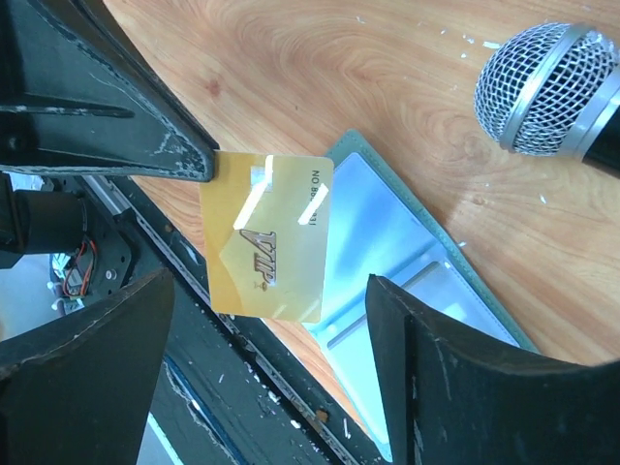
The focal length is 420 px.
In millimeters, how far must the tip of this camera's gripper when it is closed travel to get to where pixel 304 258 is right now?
26

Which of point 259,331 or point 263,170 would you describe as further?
point 259,331

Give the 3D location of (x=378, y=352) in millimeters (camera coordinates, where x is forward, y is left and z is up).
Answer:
(135, -22, -38)

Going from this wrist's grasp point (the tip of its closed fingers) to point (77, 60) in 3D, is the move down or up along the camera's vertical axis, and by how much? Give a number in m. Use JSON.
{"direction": "up", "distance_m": 0.076}

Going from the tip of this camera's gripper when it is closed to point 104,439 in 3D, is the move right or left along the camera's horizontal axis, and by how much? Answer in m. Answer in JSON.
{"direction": "left", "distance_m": 0.032}

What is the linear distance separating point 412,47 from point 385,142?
0.05 m

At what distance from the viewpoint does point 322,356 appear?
261mm

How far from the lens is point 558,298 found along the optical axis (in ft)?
0.63

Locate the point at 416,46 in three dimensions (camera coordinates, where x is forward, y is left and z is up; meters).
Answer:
(0.228, -0.057, 0.101)

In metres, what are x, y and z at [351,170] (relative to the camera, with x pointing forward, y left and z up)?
(0.224, -0.021, 0.033)

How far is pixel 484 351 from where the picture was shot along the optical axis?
79mm

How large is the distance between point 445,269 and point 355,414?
4.13 inches

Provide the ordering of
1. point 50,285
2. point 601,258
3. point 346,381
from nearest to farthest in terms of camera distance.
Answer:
point 601,258, point 346,381, point 50,285

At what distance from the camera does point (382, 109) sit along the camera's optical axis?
239 mm

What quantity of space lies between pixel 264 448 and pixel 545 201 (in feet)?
0.77

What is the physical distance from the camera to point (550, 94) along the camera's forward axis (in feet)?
0.50

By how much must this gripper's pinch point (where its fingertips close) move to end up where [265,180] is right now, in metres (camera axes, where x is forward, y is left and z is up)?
(0.011, 0.002, 0.037)

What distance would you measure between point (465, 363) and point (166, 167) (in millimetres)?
126

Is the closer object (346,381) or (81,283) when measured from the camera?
(346,381)

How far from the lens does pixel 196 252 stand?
33.9 cm

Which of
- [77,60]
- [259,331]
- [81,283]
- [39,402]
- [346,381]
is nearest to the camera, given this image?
[39,402]

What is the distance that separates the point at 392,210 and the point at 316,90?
98 millimetres

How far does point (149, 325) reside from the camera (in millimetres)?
123

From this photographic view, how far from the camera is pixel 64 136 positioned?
150 mm

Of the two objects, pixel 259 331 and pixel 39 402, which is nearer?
pixel 39 402

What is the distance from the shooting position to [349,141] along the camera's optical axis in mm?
229

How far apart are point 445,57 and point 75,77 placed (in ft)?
0.58
